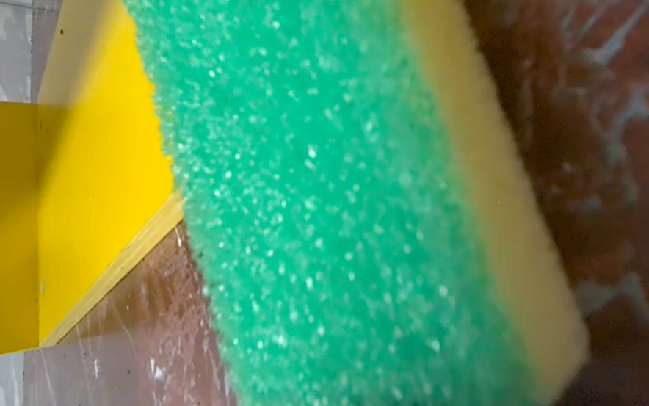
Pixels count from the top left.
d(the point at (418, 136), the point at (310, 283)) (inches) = 1.2
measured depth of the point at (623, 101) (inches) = 2.4
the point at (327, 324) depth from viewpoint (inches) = 3.1
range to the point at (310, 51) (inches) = 2.7
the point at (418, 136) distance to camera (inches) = 2.3
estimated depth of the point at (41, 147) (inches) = 17.0
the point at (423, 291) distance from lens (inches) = 2.5
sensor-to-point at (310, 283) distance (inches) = 3.1
